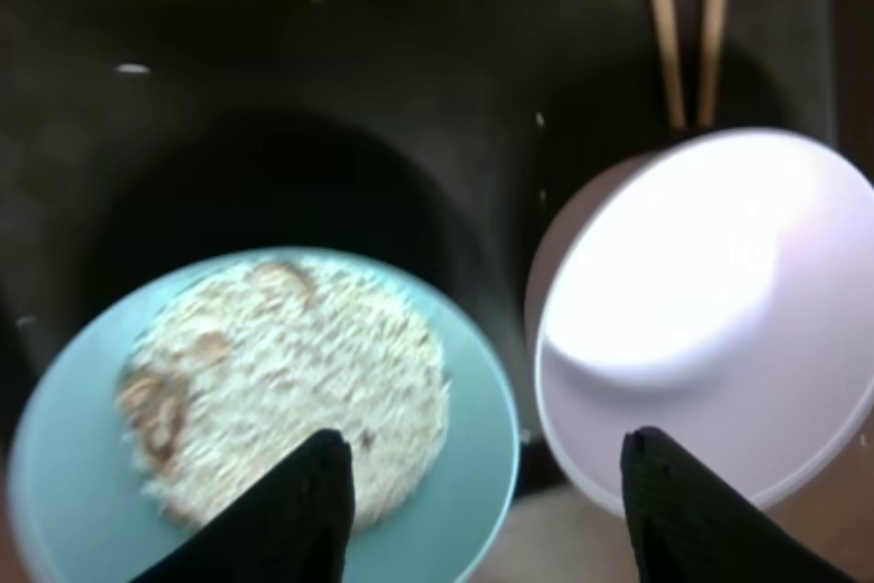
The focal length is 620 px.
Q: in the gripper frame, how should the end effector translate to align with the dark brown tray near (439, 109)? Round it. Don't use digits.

Left: one centimetre, then up: three centimetres

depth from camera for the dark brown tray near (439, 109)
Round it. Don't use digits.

Nineteen centimetres

